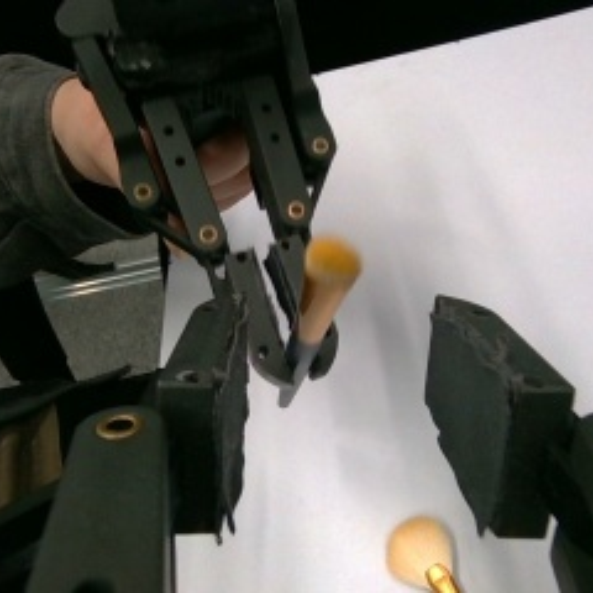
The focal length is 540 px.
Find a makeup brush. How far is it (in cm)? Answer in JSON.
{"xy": [418, 557], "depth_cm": 20.8}
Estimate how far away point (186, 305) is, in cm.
33.1
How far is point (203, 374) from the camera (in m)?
0.073
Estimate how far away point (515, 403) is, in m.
0.069
